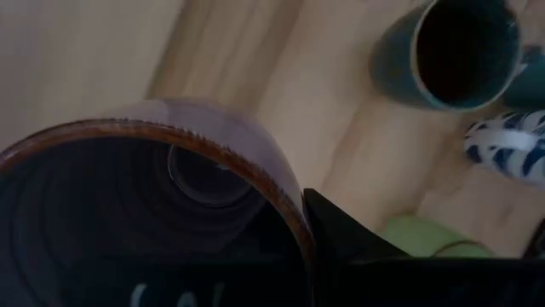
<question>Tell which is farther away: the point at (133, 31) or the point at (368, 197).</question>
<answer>point at (368, 197)</answer>
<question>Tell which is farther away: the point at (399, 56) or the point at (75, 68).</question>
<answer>point at (75, 68)</answer>
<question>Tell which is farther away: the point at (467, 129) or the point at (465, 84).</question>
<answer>point at (467, 129)</answer>
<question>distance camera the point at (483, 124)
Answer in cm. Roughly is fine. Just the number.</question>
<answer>33</answer>
